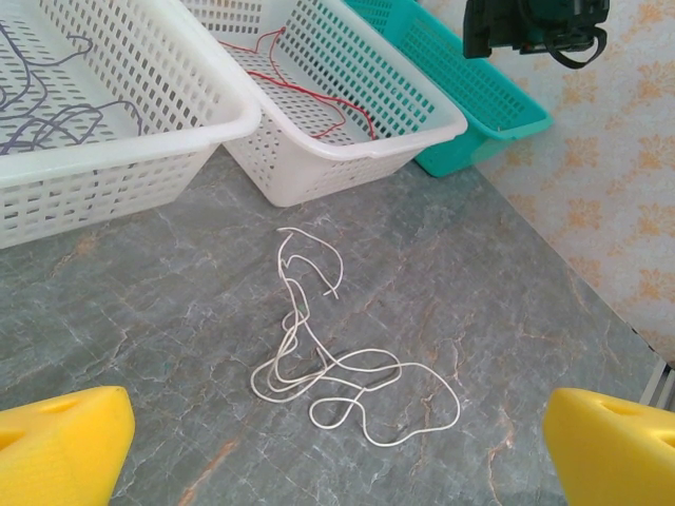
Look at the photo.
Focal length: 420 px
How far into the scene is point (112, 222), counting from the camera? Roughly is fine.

about 30 cm

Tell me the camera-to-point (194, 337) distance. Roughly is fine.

about 28 cm

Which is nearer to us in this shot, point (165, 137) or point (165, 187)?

point (165, 137)

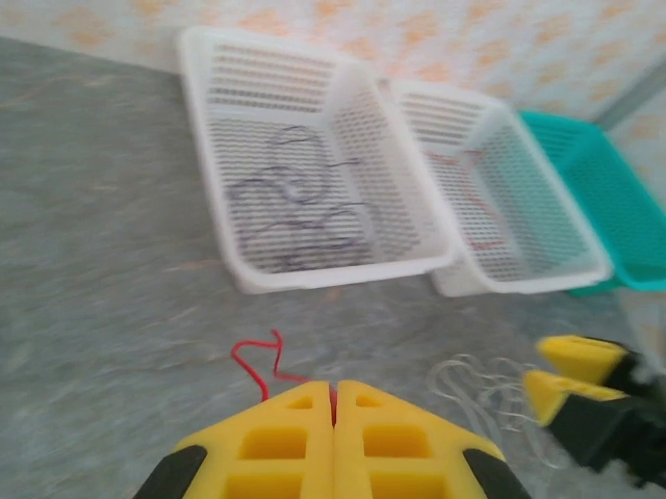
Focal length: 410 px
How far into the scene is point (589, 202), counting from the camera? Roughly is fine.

about 82 cm

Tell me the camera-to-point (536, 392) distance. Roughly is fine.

about 32 cm

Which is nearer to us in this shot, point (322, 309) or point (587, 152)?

point (322, 309)

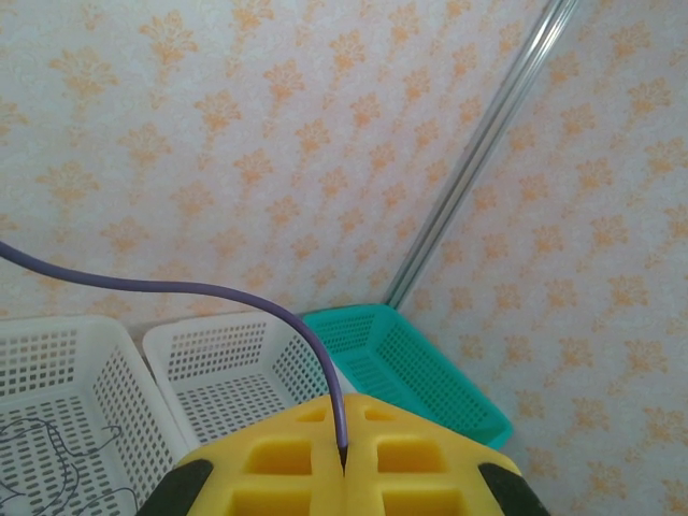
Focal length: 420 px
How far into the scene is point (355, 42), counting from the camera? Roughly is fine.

about 55 cm

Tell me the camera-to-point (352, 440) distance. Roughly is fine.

about 7 cm

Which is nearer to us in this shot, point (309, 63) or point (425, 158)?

point (309, 63)

